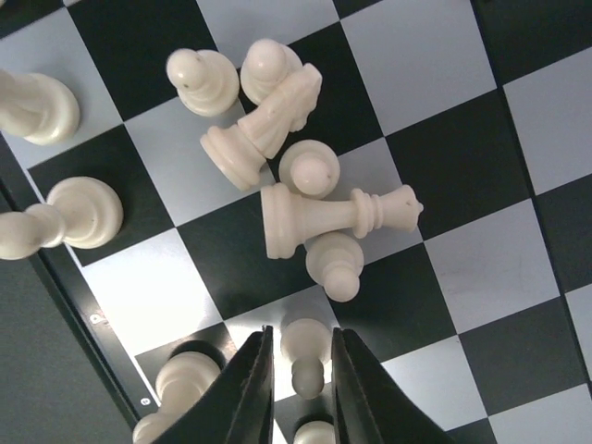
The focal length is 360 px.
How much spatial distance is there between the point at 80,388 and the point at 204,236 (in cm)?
8.4

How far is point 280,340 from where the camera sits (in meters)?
0.11

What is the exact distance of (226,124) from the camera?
97 millimetres

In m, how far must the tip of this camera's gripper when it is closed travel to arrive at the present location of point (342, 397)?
0.02

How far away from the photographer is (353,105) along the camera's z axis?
0.10m

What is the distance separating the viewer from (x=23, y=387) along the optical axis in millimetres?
133

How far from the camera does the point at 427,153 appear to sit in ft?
0.32

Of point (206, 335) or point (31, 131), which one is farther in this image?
point (206, 335)

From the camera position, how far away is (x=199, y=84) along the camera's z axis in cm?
7.6

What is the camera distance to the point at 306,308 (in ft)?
0.35

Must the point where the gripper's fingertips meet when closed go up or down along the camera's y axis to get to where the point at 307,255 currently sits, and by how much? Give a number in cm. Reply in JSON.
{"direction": "up", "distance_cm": 2.4}

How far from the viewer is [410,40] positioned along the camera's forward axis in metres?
0.09

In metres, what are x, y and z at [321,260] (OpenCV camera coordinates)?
(0.008, 0.010, 0.095)

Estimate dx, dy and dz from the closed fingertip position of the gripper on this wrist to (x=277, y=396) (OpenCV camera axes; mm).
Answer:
(-7, 21, 18)

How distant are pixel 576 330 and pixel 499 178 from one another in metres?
0.05

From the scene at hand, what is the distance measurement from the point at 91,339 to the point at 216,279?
0.05 metres

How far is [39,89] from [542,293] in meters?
0.15

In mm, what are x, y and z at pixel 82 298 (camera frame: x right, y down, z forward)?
(-63, 23, 108)

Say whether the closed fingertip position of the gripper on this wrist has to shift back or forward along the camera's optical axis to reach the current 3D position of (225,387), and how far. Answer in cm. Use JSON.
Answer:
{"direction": "back", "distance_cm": 3.3}

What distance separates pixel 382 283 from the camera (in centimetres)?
10.5

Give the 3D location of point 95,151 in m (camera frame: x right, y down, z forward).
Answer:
(-0.054, -0.020, 0.099)

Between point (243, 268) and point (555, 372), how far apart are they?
0.10m

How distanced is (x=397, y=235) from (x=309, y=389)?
47mm
